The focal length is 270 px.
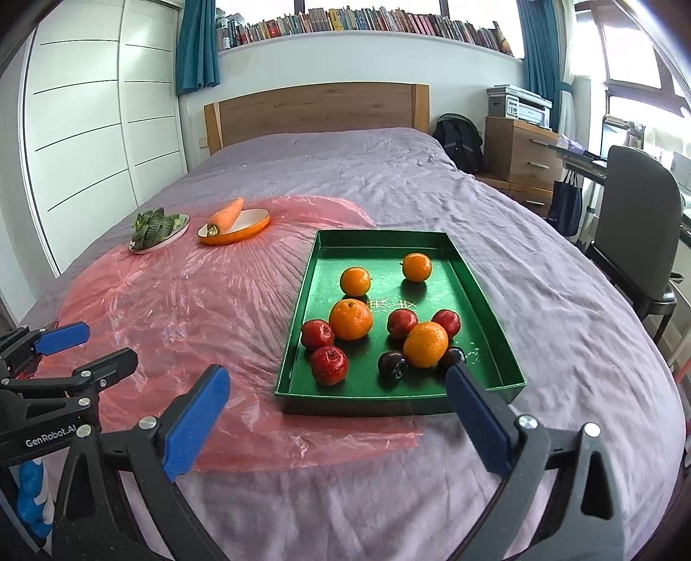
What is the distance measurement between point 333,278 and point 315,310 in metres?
0.072

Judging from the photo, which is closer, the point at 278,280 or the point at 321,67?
the point at 278,280

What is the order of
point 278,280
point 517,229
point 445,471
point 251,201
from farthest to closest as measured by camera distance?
1. point 251,201
2. point 517,229
3. point 278,280
4. point 445,471

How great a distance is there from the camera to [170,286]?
1.244 feet

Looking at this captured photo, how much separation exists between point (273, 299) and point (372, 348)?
0.470 feet

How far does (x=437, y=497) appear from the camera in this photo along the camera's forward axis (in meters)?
0.137

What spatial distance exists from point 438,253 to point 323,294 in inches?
8.39

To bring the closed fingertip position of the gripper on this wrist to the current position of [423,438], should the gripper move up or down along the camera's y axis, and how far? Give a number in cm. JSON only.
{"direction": "down", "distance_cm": 8.3}

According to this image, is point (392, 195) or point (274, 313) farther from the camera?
point (392, 195)

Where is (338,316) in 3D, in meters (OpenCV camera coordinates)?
(0.001, 0.027, 0.266)

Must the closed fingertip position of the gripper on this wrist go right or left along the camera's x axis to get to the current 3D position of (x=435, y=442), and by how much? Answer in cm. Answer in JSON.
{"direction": "right", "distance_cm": 7.8}

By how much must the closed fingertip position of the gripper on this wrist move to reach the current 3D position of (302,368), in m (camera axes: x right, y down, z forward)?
(-0.035, 0.041, 0.122)

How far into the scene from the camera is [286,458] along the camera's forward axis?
15.9 centimetres

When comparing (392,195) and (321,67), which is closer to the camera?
(392,195)

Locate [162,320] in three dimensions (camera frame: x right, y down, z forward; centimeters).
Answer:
(-24.0, 4.3, 30.9)

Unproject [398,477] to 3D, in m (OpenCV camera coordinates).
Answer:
(0.045, 0.138, 0.156)

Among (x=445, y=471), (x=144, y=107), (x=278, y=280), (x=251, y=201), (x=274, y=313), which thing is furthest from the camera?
(x=144, y=107)

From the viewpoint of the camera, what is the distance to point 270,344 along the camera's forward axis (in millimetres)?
276

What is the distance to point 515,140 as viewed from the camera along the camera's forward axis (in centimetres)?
115.5

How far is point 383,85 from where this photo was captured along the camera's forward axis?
1332 mm

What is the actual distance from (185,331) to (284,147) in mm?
1291

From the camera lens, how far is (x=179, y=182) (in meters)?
1.144

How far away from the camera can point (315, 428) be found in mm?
200

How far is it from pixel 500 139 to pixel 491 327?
5.573 feet

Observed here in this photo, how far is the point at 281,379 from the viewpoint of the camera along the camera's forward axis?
0.690 ft

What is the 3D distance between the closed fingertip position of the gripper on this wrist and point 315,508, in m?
0.120

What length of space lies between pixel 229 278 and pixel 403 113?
1.658 meters
